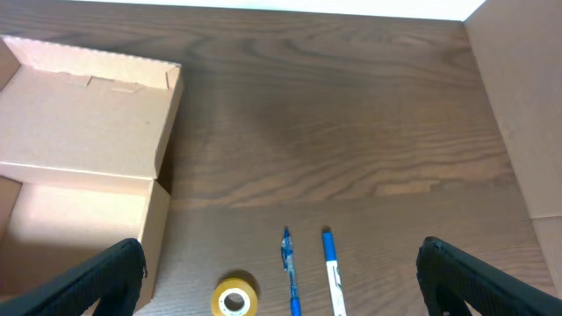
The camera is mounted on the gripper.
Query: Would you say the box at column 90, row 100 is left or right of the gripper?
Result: left
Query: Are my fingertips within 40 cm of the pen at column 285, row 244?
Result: Yes
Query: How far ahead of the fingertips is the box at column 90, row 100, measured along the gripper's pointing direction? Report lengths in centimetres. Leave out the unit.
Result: 26.1
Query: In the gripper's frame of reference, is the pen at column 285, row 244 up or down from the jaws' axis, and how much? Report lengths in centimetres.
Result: 20.3 down
